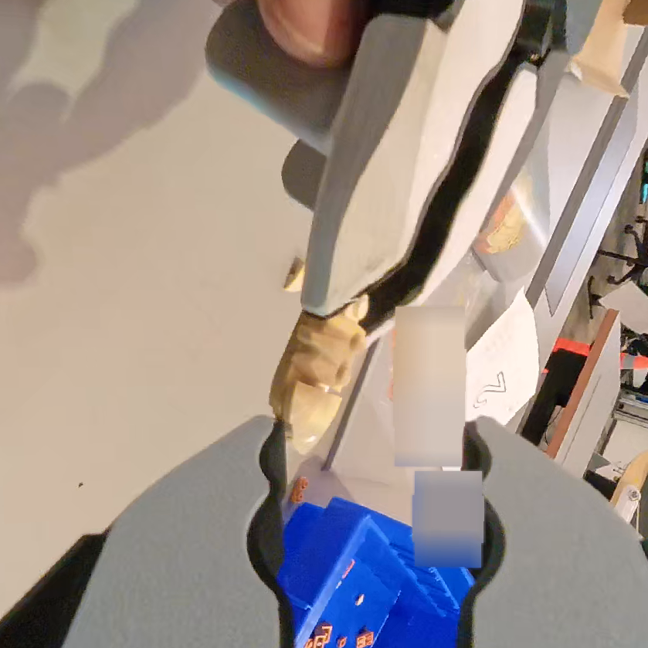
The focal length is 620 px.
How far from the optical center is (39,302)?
0.698ft

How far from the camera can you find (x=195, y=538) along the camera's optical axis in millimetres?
89

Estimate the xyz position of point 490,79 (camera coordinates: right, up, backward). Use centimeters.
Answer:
(3.8, 5.1, -15.2)

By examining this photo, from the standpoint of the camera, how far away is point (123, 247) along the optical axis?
0.770ft

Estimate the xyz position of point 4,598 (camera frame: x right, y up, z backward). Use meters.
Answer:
(-0.116, -0.102, -0.220)

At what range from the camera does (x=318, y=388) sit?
0.464 feet

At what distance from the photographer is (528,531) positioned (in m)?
0.087

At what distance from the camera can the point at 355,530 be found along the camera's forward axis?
330mm

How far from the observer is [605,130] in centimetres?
68.8

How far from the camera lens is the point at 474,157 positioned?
0.544 feet

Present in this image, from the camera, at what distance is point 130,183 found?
0.233m
